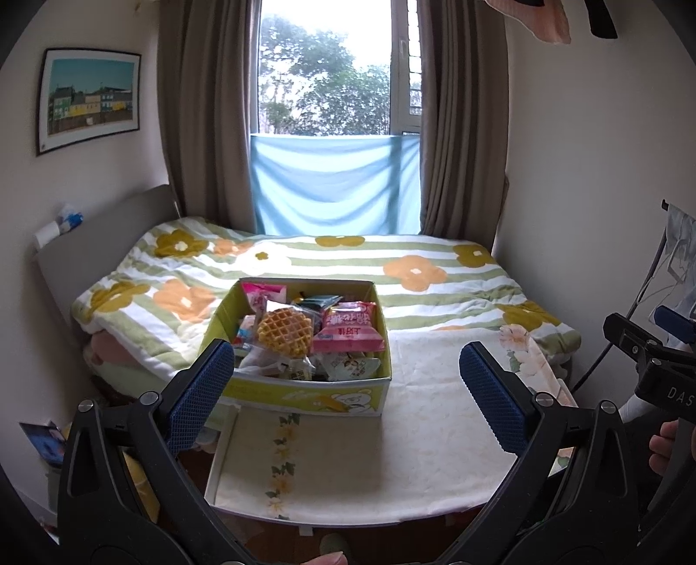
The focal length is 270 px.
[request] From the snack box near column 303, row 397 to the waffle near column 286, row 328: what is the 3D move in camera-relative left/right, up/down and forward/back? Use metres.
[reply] 0.024 m to the left, 0.113 m up, 0.011 m forward
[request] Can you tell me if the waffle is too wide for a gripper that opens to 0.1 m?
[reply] no
